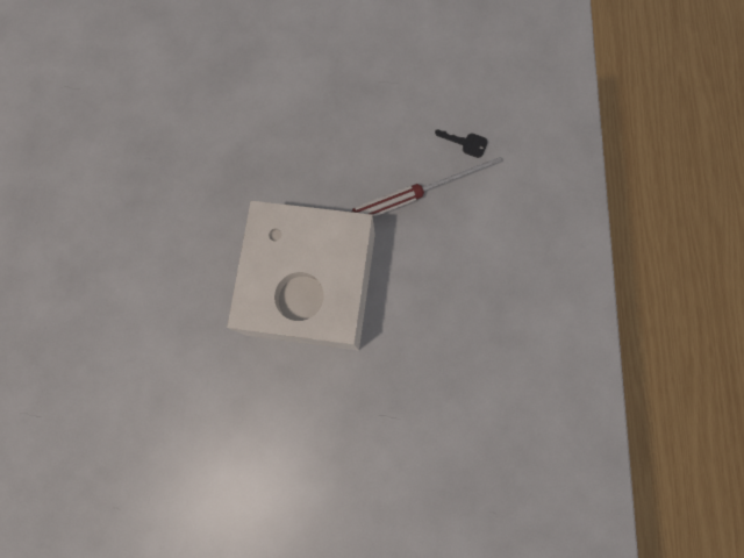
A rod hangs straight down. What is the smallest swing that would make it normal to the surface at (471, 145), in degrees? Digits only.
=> 1
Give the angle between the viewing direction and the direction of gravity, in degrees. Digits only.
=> 12
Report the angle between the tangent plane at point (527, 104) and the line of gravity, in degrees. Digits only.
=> 90
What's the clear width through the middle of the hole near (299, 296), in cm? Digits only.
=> 4
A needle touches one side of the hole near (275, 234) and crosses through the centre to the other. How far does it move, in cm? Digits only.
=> 1
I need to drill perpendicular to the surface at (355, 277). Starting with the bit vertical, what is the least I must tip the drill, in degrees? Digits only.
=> 0
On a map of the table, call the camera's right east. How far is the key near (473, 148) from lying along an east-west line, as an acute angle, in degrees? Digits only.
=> 22
